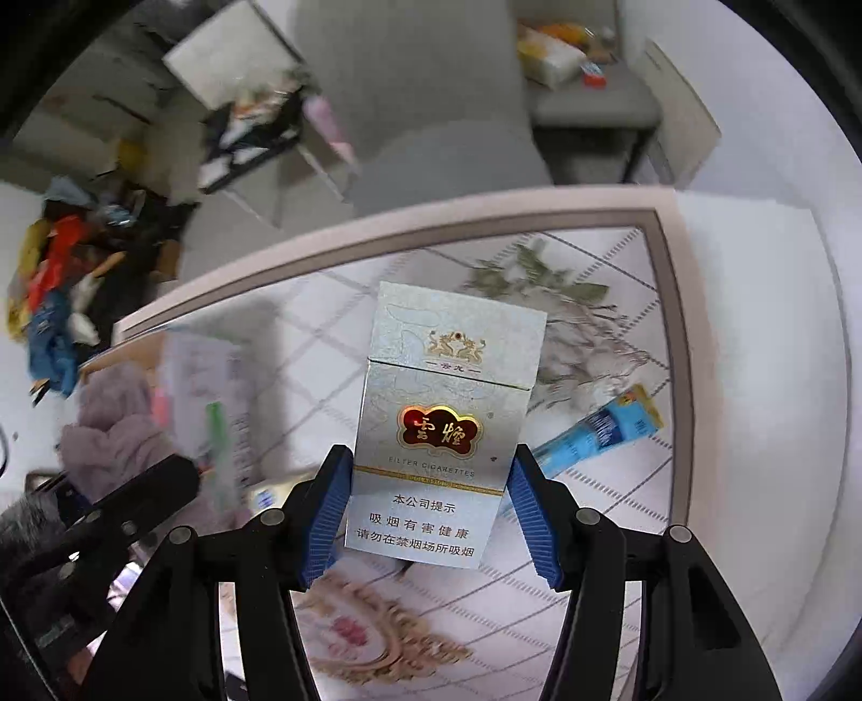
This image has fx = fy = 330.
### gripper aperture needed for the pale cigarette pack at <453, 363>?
5 centimetres.

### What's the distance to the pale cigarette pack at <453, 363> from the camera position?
10 centimetres.

